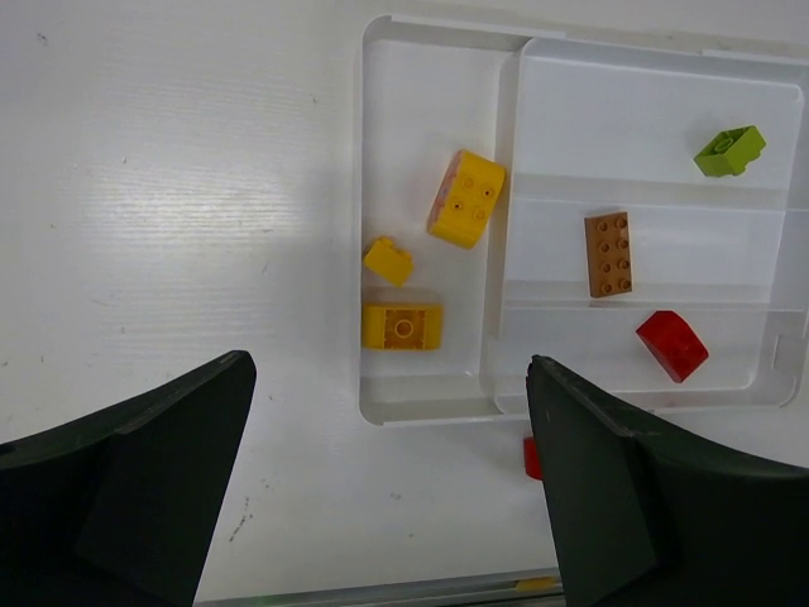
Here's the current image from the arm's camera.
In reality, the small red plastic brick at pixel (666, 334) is 35 mm wide.
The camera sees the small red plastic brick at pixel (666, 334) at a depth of 399 mm.
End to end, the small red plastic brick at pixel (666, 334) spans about 56 mm.
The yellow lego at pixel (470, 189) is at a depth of 330 mm.
